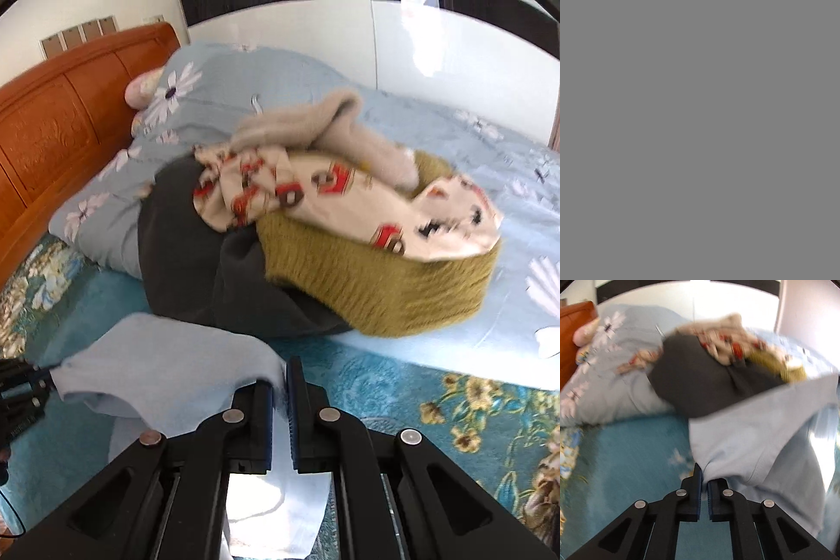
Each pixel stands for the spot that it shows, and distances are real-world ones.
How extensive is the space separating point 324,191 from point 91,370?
25.1cm

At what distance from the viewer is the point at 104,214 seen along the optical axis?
0.460 meters

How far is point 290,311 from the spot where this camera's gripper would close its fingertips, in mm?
109

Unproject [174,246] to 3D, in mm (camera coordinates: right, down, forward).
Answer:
(-125, -41, 298)

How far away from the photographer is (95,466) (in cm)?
21.9

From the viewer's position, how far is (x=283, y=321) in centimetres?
23.6

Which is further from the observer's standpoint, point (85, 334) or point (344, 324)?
point (85, 334)

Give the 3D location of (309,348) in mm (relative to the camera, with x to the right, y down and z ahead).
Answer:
(34, 78, 298)

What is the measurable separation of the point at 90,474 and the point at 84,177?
38.99 inches

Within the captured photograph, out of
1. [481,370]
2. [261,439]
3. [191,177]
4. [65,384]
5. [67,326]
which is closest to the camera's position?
[261,439]

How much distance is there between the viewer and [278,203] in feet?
0.842

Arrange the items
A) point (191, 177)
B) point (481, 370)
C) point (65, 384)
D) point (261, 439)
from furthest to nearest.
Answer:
point (191, 177) > point (481, 370) > point (65, 384) > point (261, 439)

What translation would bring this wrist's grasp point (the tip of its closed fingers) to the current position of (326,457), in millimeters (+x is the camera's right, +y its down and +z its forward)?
(14, 6, -63)

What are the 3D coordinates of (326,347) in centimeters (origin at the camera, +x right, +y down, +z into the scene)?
(5.4, 7.7, 29.4)

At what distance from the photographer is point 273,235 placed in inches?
9.60

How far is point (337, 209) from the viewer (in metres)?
0.247

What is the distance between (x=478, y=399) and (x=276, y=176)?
1.091 feet

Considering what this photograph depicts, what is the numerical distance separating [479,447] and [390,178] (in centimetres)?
34.8

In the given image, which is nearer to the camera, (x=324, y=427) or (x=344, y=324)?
(x=324, y=427)

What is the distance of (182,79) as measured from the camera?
0.618 meters

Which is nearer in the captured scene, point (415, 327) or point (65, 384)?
point (65, 384)

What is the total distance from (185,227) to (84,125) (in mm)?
915

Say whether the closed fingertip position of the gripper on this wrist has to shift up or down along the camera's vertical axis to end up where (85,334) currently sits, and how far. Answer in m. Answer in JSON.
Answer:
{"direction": "down", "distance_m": 0.045}

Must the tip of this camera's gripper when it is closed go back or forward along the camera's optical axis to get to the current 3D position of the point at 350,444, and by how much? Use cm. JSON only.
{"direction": "back", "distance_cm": 6.4}

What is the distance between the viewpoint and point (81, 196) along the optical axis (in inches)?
22.37

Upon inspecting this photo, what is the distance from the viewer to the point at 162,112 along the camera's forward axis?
25.08 inches

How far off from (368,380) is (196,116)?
0.744m
